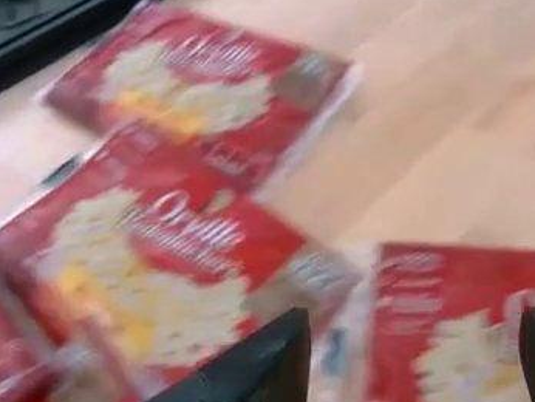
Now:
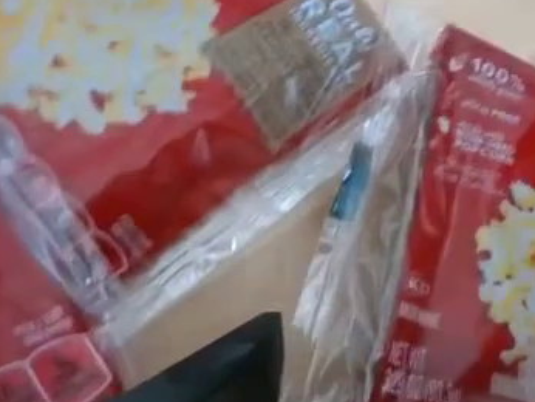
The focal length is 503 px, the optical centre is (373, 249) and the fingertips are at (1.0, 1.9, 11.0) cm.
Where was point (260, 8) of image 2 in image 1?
[270, 274]
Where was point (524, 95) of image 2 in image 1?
[442, 264]
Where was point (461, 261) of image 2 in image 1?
[407, 381]
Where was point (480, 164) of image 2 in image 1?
[412, 318]
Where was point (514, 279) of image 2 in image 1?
[449, 385]
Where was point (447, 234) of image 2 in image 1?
[395, 366]
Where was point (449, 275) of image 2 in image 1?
[398, 393]
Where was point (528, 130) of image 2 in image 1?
[448, 285]
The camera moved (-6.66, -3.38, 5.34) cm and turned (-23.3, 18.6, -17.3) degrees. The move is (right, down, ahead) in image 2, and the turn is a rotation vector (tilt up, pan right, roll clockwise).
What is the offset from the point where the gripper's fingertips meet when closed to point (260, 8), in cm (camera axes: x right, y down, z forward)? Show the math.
Match in image 1: (270, 274)
Lens distortion: small
With the camera's turn undone = (270, 274) rotated by (23.3, -18.6, 17.3) degrees = (95, -19)
Shift in x = 95 - 260 = -165 px
Pixels from centre = 95 - 373 = -278 px
Depth = (focal length * move right - pixels from centre * move ahead) / shift = (503 * (-6.66) - (-278) * 5.34) / (-165) = (-3349.98 - (-1484.52)) / (-165) = -1865.46 / (-165) = 11.3 cm
Right of the camera = (x - centre x) * depth / focal length = (260 - 373) * 11.3 / 503 = -2.5 cm
Down from the camera = (y - centre y) * depth / focal length = (8 - 249) * 11.3 / 503 = -5.4 cm
Offset = (right, down, depth) - fingertips = (-2.5, -5.4, 11.3) - (1.0, 1.9, 11.0) = (-3.5, -7.3, 0.3) cm
Between the fingers? no
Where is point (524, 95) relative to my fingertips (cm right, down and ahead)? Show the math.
Match in image 1: (442, 264)
Lens distortion: small
With the camera's turn undone = (442, 264) rotated by (23.3, -18.6, 17.3) degrees = (301, 47)
Shift in x = 301 - 524 = -223 px
Pixels from centre = 301 - 373 = -72 px
Depth = (focal length * move right - pixels from centre * move ahead) / shift = (503 * (-6.66) - (-72) * 5.34) / (-223) = (-3349.98 - (-384.48)) / (-223) = -2965.5 / (-223) = 13.3 cm
Right of the camera = (x - centre x) * depth / focal length = (524 - 373) * 13.3 / 503 = 4.0 cm
Down from the camera = (y - centre y) * depth / focal length = (95 - 249) * 13.3 / 503 = -4.1 cm
Offset = (right, down, depth) - fingertips = (4.0, -4.1, 13.3) - (1.0, 1.9, 11.0) = (3.0, -6.0, 2.3) cm
Between the fingers? no
